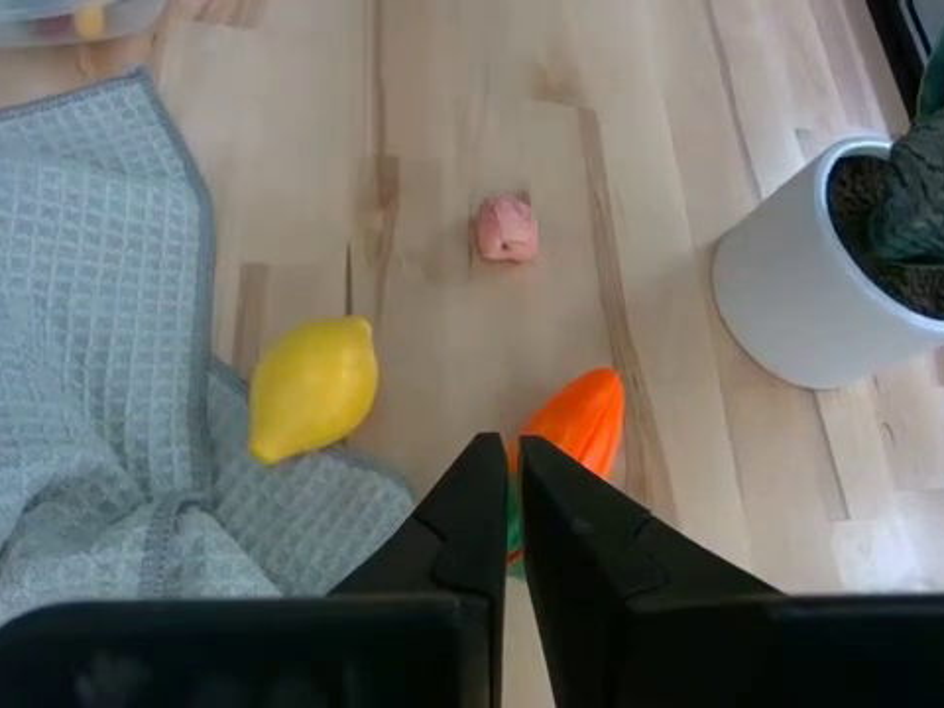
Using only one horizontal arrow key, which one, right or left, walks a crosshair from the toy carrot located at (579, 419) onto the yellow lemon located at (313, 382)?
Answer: Left
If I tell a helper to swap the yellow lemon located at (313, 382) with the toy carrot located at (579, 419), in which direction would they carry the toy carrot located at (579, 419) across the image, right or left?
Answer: Left
